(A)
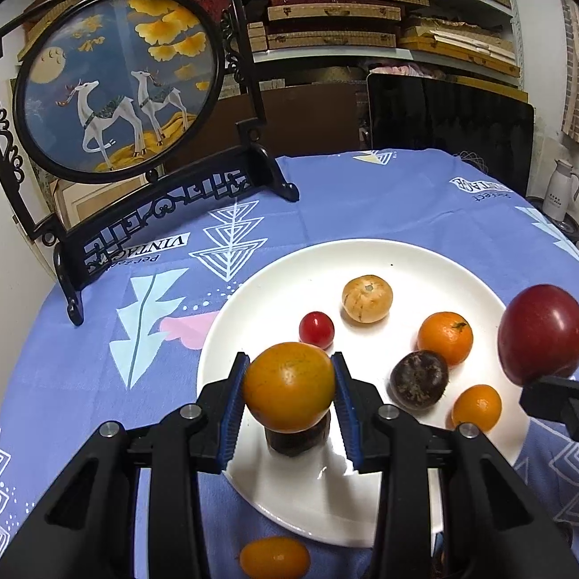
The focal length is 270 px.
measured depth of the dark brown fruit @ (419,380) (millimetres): 157
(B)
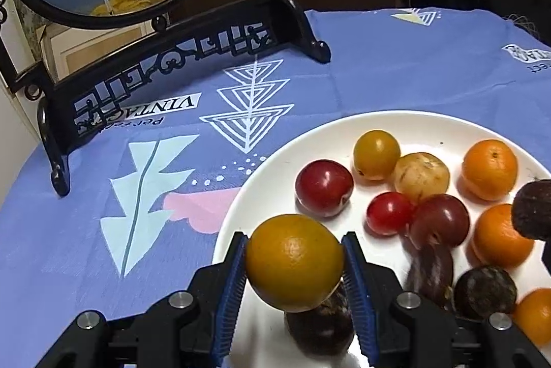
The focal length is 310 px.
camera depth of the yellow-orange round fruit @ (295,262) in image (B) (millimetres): 94
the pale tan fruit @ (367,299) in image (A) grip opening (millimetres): 42
